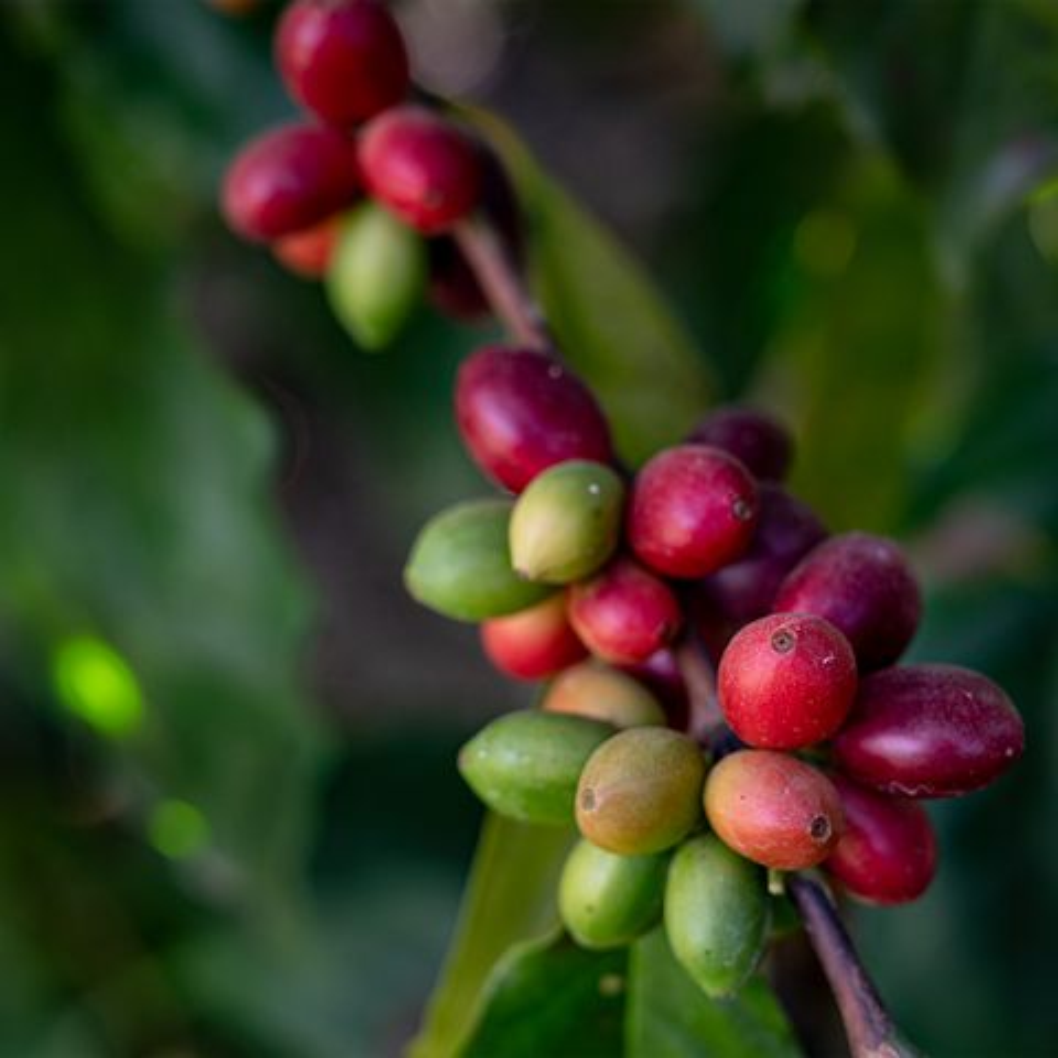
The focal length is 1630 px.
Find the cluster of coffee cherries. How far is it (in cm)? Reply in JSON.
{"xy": [627, 691], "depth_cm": 15.1}
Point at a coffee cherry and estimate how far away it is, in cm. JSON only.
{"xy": [929, 732], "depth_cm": 13.8}
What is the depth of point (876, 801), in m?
0.144
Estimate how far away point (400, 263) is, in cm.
18.0
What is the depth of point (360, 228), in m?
0.183
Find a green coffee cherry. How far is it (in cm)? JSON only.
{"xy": [717, 913], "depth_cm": 13.7}
